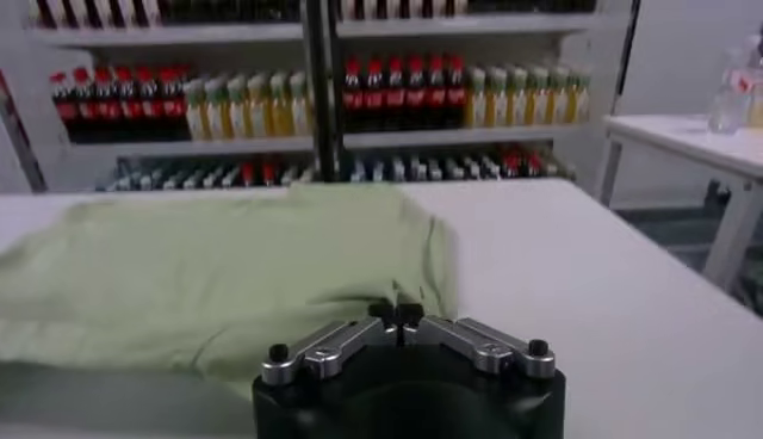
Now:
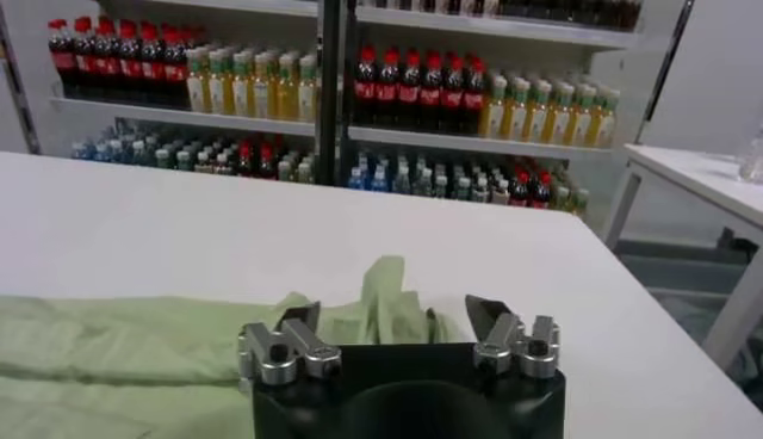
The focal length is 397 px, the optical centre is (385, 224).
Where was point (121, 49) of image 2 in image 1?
[120, 92]
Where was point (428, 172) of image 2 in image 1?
[423, 168]
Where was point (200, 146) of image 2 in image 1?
[204, 173]
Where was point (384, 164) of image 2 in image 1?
[380, 166]
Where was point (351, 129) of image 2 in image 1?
[345, 138]
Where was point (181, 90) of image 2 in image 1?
[181, 123]
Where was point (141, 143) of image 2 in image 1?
[147, 179]
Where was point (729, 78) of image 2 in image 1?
[689, 44]
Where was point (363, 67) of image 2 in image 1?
[349, 78]
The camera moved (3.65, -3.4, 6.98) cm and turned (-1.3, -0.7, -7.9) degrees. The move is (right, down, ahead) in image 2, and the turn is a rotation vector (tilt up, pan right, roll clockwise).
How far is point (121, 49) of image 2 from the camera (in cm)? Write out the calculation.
In image 1: (120, 92)
Lens distortion: small
With the camera's turn undone = (120, 92) rotated by (1.3, 0.7, 7.9) degrees = (146, 48)
Disparity in x = 146 - 121 = 25 px
Pixels from centre = 146 - 385 = -239 px
Depth = (focal length × move right - pixels from centre × move ahead) / disparity = (397 × 3.65 - (-239) × 6.98) / 25 = (1449.05 - (-1668.22)) / 25 = 3117.27 / 25 = 124.7 cm
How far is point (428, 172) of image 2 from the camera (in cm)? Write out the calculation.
In image 1: (423, 168)
Lens distortion: small
With the camera's turn undone = (423, 168) rotated by (1.3, 0.7, 7.9) degrees = (436, 165)
Disparity in x = 436 - 428 = 8 px, too small to triangulate
Depth by eye ≈ 136.2 cm
